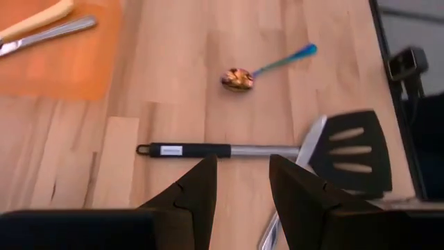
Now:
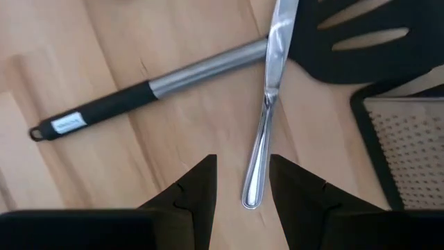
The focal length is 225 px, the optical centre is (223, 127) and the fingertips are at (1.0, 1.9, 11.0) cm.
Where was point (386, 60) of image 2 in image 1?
[360, 182]
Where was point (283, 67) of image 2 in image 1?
[305, 166]
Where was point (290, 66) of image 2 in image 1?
[308, 167]
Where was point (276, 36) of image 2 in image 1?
[305, 148]
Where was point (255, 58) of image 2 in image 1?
[291, 156]
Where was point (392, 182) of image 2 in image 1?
out of view
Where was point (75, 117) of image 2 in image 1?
[178, 148]
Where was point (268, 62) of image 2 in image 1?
[297, 160]
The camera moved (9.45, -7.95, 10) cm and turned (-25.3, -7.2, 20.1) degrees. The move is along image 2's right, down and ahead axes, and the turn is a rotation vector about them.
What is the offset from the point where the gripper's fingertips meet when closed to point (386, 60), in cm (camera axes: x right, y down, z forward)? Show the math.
Match in image 1: (360, 182)
Lens distortion: small
Without the rotation = (360, 182) rotated by (25.3, 7.2, -20.1) degrees = (402, 20)
Shift in y = 20 - 60 = -40 px
Pixels from centre = 20 - 127 = -107 px
Depth = (focal length * move down - pixels from centre * move ahead) / shift = (225 * (-7.95) - (-107) * 10) / (-40) = (-1788.75 - (-1070)) / (-40) = -718.75 / (-40) = 18.0 cm
Right of the camera: about 13.2 cm
Down from the camera: about -5.4 cm
Offset = (right, down, depth) - fingertips = (13.2, -5.4, 18.0) - (1.0, 1.9, 11.0) = (12.2, -7.3, 7.0) cm
Between the fingers? no
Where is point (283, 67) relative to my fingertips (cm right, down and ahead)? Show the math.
Match in image 1: (305, 166)
Lens distortion: small
Without the rotation = (305, 166) rotated by (25.3, 7.2, -20.1) degrees = (335, 26)
Shift in x = 335 - 283 = 52 px
Pixels from centre = 335 - 223 = 112 px
Depth = (focal length * move right - pixels from centre * move ahead) / shift = (225 * 9.45 - 112 * 10) / 52 = (2126.25 - 1120) / 52 = 1006.25 / 52 = 19.4 cm
Right of the camera = (x - centre x) * depth / focal length = (283 - 223) * 19.4 / 225 = 5.2 cm
Down from the camera = (y - centre y) * depth / focal length = (67 - 127) * 19.4 / 225 = -5.2 cm
Offset = (right, down, depth) - fingertips = (5.2, -5.2, 19.4) - (1.0, 1.9, 11.0) = (4.2, -7.1, 8.4) cm
Between the fingers? no
